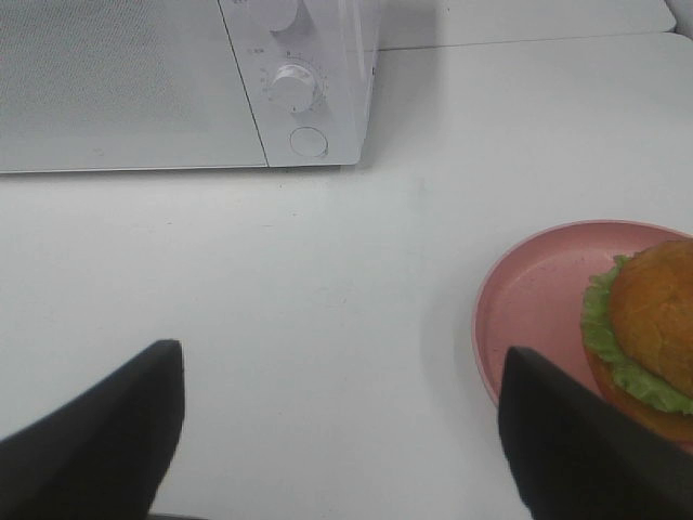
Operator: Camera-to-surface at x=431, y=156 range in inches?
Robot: 21.3
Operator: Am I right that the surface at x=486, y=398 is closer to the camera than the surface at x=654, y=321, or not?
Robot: No.
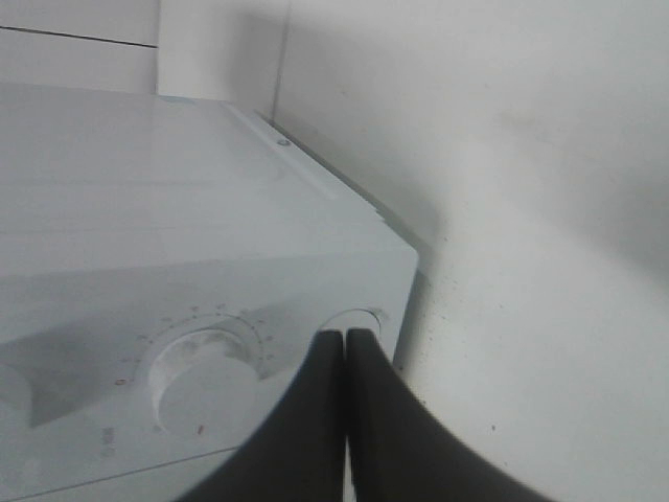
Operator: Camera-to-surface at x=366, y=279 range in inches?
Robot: 8.3
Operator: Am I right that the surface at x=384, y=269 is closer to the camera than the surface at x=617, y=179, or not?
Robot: No.
